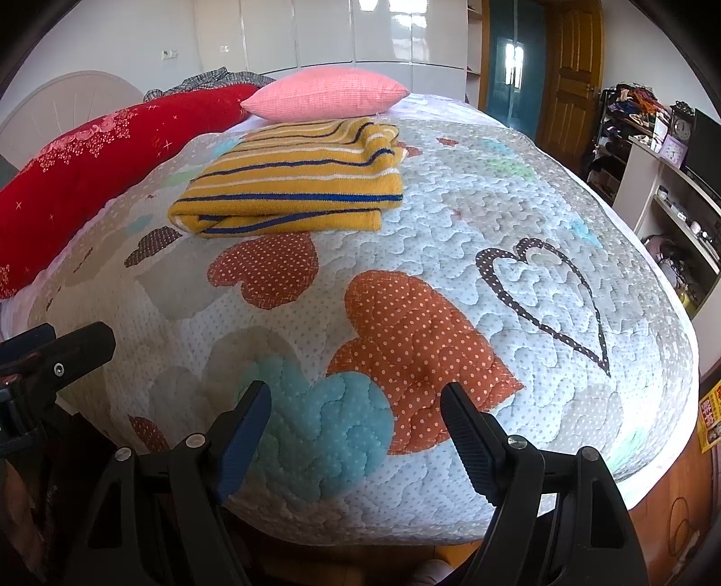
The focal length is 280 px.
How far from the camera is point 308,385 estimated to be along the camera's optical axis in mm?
143

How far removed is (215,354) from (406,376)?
0.372ft

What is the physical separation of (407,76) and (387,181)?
2232mm

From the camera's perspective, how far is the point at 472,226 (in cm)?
23.1

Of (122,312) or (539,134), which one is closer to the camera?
(122,312)

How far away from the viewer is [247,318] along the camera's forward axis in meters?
0.163

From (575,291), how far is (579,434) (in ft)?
0.372

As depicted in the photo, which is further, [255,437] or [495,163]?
[495,163]

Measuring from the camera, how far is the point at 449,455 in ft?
0.416

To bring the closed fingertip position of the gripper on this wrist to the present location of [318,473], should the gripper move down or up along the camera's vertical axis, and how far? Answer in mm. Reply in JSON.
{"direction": "down", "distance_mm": 49}

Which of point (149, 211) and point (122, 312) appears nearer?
point (122, 312)

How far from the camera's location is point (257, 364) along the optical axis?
0.148 meters

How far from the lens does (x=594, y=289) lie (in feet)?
0.564

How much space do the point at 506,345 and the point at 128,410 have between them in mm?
266

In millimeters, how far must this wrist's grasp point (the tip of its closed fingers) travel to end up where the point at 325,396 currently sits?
23

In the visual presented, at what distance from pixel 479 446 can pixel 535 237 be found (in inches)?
8.87

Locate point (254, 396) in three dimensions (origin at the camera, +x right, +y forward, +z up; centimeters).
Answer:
(-3.9, 9.7, -3.3)

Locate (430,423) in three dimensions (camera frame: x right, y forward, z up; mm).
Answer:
(39, 134, -60)

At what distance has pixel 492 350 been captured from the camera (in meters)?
0.148

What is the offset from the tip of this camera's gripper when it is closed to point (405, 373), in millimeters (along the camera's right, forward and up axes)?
(25, 15, 2)

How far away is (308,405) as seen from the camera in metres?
0.140

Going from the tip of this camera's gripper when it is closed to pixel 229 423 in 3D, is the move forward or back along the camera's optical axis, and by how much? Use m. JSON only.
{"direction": "back", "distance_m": 0.050}

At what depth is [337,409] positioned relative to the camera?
0.139 m

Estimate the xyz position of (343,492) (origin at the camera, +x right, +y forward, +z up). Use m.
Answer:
(-0.007, 0.123, -0.096)

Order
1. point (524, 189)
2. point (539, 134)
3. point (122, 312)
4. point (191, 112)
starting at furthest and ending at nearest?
point (539, 134) > point (191, 112) > point (524, 189) > point (122, 312)

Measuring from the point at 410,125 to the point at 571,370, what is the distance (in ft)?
1.898

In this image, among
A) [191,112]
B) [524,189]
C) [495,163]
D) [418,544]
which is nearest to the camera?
[418,544]
